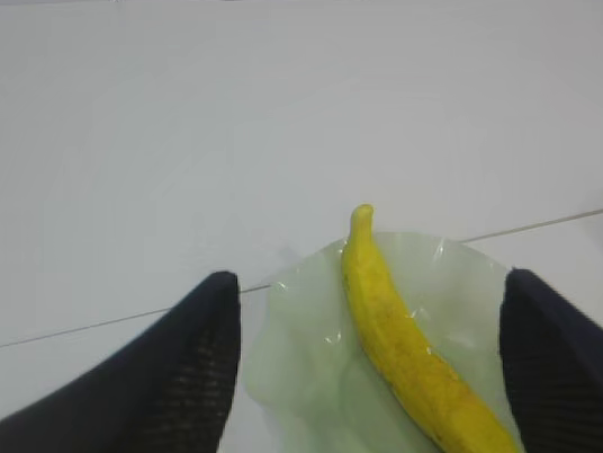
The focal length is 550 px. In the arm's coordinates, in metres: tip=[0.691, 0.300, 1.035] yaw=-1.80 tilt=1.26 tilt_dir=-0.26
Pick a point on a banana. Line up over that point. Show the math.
Banana: at (411, 352)
Where the gripper would land: below the image
Error right in the image ≈ 0.056 m
Error up in the image ≈ 0.144 m
Image right, in the arm's axes = (cos(yaw), sin(yaw)) = (cos(-1.80), sin(-1.80)) = (-0.227, -0.974)
Image up, in the arm's axes = (-sin(yaw), cos(yaw)) = (0.974, -0.227)
Move = error right × image right + error up × image up = 0.056 × (-0.227, -0.974) + 0.144 × (0.974, -0.227) = (0.128, -0.087) m
Goal = tip + move = (0.691, 0.300) + (0.128, -0.087) = (0.819, 0.213) m
Length of the move = √(0.128² + (-0.087)²) = 0.155 m
Already lined up (within 0.02 m)? 0.155 ≥ 0.02, so no
